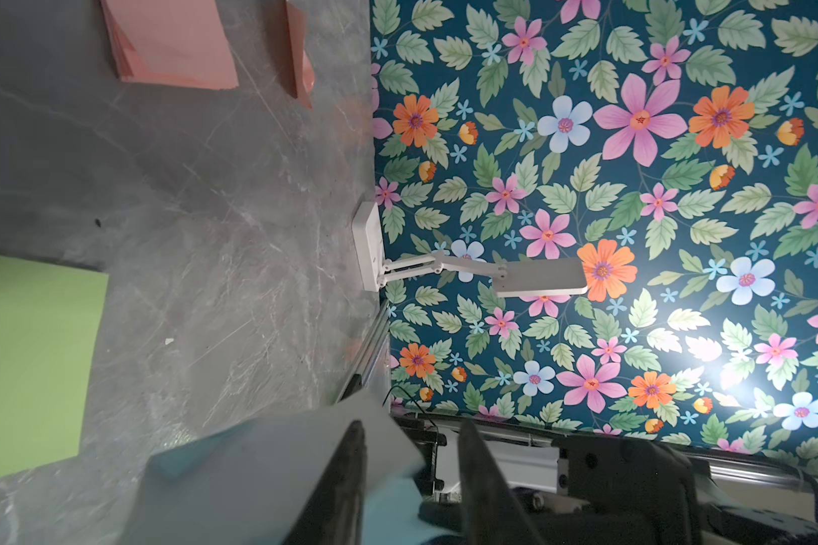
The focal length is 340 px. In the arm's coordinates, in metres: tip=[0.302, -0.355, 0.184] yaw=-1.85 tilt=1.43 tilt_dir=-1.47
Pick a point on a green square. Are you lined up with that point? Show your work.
Green square: pixel (28, 308)
Going straight down, the gripper lands at: (418, 436)
Error right in the image ≈ 0.017 m, ignoring height (the point only appears left of the landing spot because of the viewpoint)
Error up in the image ≈ 0.026 m
Image right, in the arm's axes = (cos(yaw), sin(yaw)) = (cos(-1.85), sin(-1.85)) = (-0.276, -0.961)
Image up, in the arm's axes = (-sin(yaw), cos(yaw)) = (0.961, -0.276)
Move = error right × image right + error up × image up = 0.017 × (-0.276, -0.961) + 0.026 × (0.961, -0.276) = (0.020, -0.024) m
New position = tip + move = (0.302, -0.355) + (0.020, -0.024) = (0.322, -0.379) m
Distance to move = √(0.020² + (-0.024)²) = 0.031 m
Lined up (within 0.02 m)? 0.031 ≥ 0.02, so no
